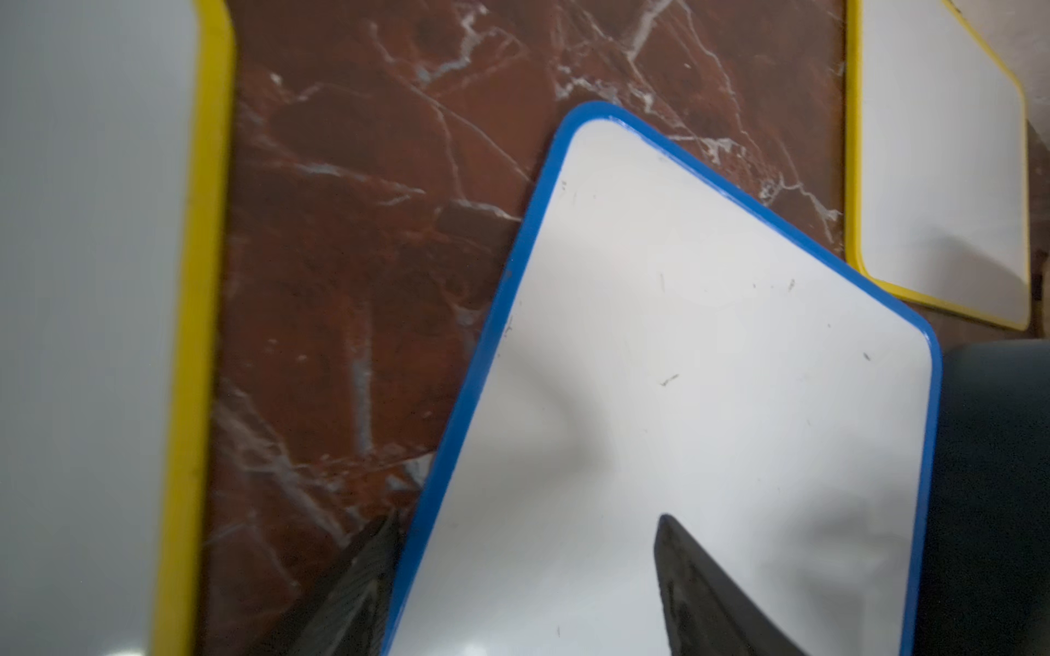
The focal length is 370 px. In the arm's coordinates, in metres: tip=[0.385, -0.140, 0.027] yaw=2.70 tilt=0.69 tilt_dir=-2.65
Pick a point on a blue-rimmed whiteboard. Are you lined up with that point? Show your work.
Blue-rimmed whiteboard: pixel (698, 374)
Where the gripper would land if lowered straight down: (502, 513)
Gap right in the image: about 0.074 m
Gap up in the image: about 0.036 m
Image right, in the arm's axes = (cos(yaw), sin(yaw)) = (cos(2.70), sin(2.70)) = (-0.904, 0.427)
Image up, in the arm's axes = (-sin(yaw), cos(yaw)) = (-0.427, -0.904)
Move = gap right * image right + gap up * image up = 0.074 * (-0.904, 0.427) + 0.036 * (-0.427, -0.904) = (-0.082, -0.001) m
New position = tip + move = (0.385, -0.140) + (-0.082, -0.001) = (0.303, -0.141) m
Distance to move = sqrt((-0.082)^2 + (-0.001)^2) = 0.082 m
Lined up (within 0.02 m)? 0.082 >= 0.02, so no
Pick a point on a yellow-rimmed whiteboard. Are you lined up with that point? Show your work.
Yellow-rimmed whiteboard: pixel (935, 99)
Where the gripper would land if lowered straight down: (502, 513)
Gap right in the image: about 0.321 m
Gap up in the image: about 0.206 m
Image right, in the arm's axes = (cos(yaw), sin(yaw)) = (cos(2.70), sin(2.70)) = (-0.904, 0.427)
Image up, in the arm's axes = (-sin(yaw), cos(yaw)) = (-0.427, -0.904)
Move = gap right * image right + gap up * image up = 0.321 * (-0.904, 0.427) + 0.206 * (-0.427, -0.904) = (-0.378, -0.049) m
New position = tip + move = (0.385, -0.140) + (-0.378, -0.049) = (0.007, -0.189) m
Distance to move = sqrt((-0.378)^2 + (-0.049)^2) = 0.381 m
Lined up (within 0.02 m)? 0.381 >= 0.02, so no
